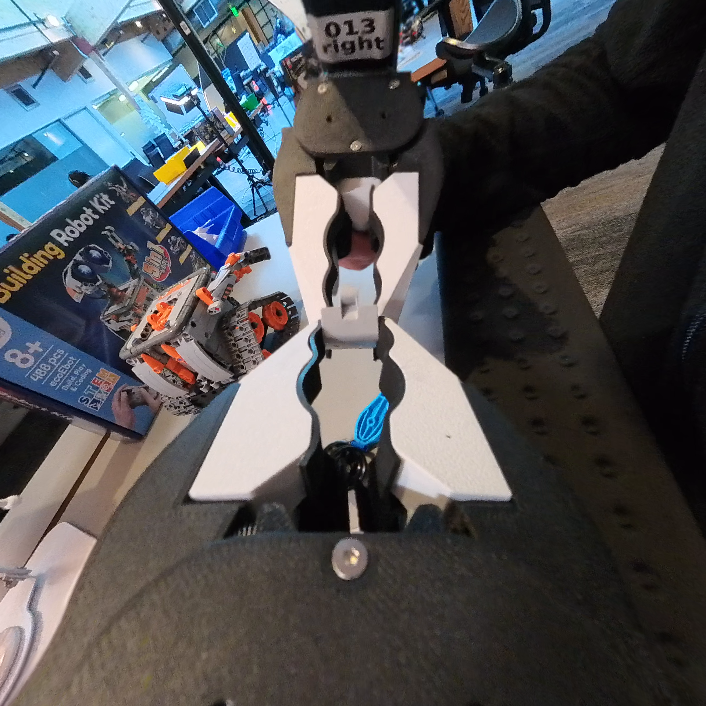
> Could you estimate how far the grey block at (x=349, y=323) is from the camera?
5.0 inches
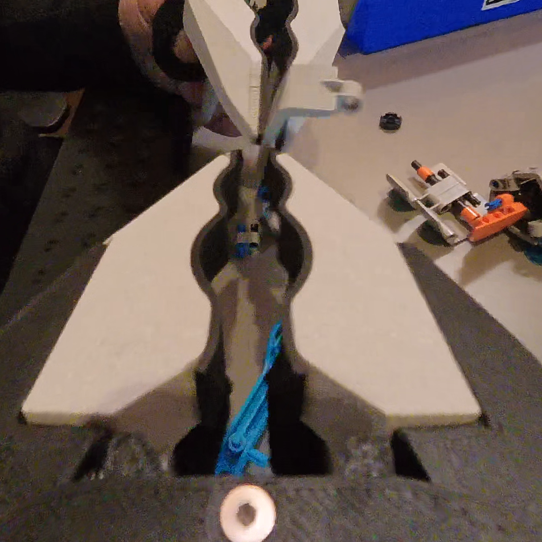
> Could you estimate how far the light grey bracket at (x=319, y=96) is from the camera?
5.0 inches
